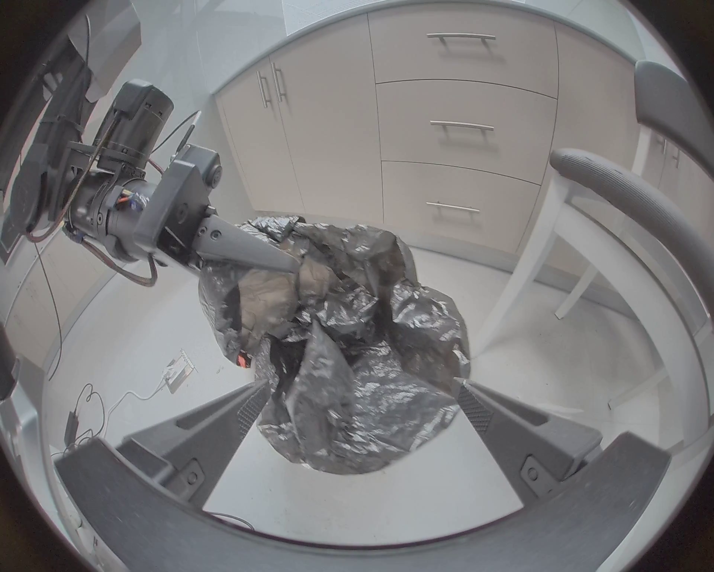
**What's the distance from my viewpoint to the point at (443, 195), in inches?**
~19.8 in.

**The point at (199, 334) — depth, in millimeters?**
~551 mm.

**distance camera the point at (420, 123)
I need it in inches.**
~15.5 in.

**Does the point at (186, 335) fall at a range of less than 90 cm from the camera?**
Yes.

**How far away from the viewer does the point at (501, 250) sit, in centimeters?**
~51.5 cm.

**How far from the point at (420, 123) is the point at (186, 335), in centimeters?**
~100.1 cm.

